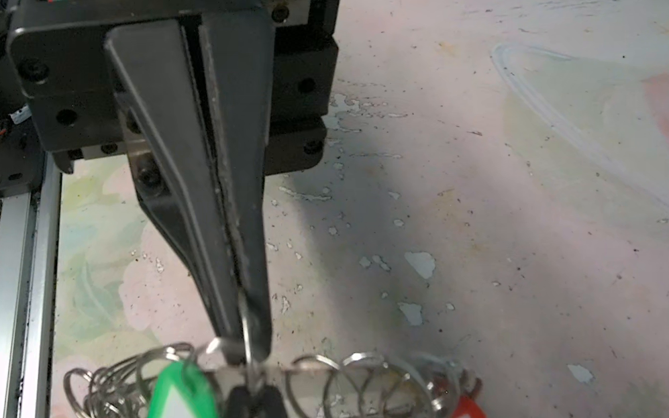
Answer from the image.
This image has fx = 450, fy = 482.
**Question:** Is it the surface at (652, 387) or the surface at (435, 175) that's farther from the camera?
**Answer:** the surface at (435, 175)

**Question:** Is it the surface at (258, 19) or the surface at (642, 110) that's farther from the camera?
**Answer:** the surface at (642, 110)

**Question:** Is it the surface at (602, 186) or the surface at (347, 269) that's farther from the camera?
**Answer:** the surface at (602, 186)

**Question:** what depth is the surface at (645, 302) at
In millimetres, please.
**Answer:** 336 mm

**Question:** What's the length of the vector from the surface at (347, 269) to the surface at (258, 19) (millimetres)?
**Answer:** 226 mm

